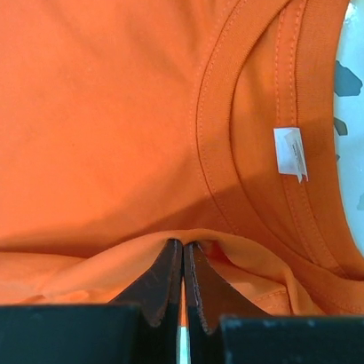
Operator: Across, is the neck label at column 291, row 152 bigger than 0.03 m? Yes or no?
Robot: No
Operator: Checking: how far is the neck label at column 291, row 152 from my camera right now? Give it in metres. A rough figure will do.
Robot: About 0.19 m from the camera.
Operator: So how long's the neck label at column 291, row 152? Give it in metres. A rough figure will do.
Robot: around 0.03 m
